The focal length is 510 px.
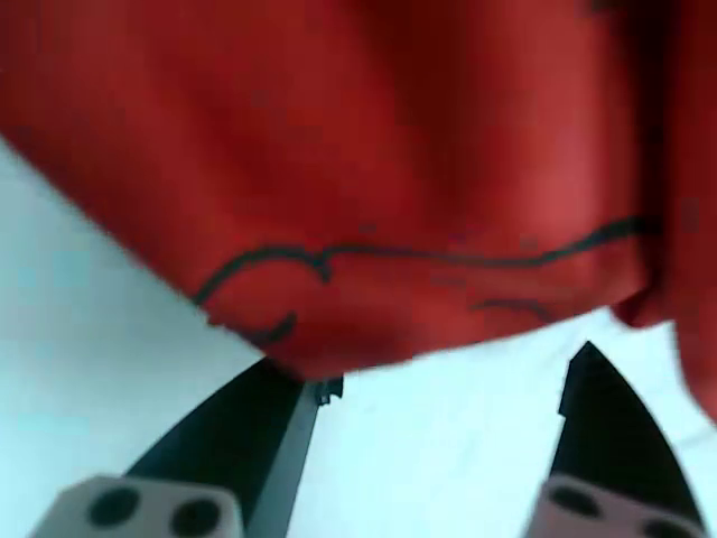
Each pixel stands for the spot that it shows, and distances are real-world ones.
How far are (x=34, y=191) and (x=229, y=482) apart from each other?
9.8 cm

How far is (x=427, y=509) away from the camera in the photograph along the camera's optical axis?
6.30 inches

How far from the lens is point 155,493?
73mm

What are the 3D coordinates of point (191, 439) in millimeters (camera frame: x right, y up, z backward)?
(-28, -31, -89)

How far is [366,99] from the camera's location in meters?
0.116

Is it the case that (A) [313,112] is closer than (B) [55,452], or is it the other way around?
(A) [313,112]

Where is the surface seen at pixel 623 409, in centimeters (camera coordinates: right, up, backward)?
(5.0, -2.7, -9.5)

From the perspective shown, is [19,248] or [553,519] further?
[19,248]

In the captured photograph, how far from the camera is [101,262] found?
138 mm

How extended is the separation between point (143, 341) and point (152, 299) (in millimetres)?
13

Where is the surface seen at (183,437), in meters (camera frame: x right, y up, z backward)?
(-0.030, -0.031, -0.089)

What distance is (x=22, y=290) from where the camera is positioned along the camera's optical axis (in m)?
0.139

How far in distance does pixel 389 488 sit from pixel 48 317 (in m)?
0.111

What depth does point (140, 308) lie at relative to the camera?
14.1cm

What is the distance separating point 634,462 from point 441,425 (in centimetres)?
7.6

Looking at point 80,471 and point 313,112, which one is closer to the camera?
point 313,112

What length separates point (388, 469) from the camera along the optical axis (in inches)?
6.16

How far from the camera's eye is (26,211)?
0.134 m

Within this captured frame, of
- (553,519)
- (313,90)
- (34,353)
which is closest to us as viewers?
(553,519)

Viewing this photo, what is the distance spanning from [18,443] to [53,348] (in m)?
0.034

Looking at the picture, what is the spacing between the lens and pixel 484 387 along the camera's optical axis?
150 millimetres

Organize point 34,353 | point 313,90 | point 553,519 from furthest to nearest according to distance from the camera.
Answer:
point 34,353
point 313,90
point 553,519
